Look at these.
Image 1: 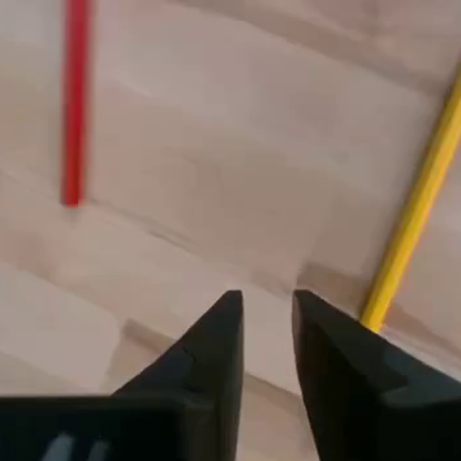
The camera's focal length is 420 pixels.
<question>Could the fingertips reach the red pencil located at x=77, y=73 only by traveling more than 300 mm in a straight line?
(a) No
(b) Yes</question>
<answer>a</answer>
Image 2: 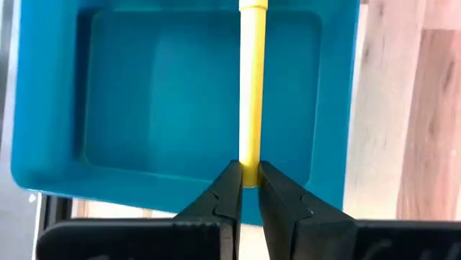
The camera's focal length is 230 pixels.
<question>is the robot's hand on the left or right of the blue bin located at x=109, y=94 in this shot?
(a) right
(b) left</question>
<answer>a</answer>
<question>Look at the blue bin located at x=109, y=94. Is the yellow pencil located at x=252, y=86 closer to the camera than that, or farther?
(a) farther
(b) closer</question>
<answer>b</answer>
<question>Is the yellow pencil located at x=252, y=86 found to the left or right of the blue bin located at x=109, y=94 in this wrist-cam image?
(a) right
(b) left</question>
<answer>a</answer>
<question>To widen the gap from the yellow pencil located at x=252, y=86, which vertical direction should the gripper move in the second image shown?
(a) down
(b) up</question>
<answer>a</answer>
